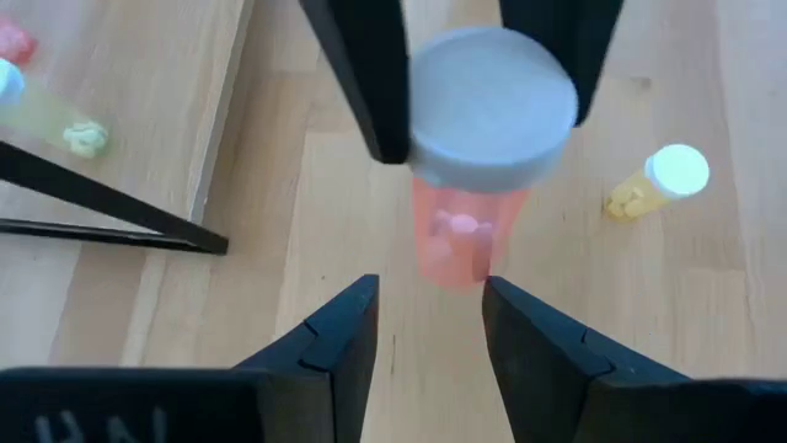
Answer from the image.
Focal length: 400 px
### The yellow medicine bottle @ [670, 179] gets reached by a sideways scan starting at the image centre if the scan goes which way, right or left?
Right

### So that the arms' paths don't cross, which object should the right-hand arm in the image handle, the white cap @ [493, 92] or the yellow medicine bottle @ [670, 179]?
The yellow medicine bottle

